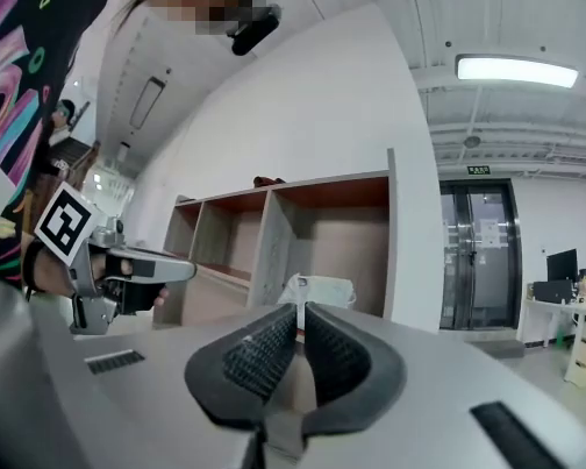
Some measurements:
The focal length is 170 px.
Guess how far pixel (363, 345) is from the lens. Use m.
Around 0.063m
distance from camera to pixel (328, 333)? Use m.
Around 0.083m
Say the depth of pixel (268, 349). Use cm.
Around 8.0cm
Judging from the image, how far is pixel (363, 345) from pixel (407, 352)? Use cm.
Around 1.7cm
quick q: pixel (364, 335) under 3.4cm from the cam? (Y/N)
N
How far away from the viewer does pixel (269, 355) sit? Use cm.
Around 8.1cm
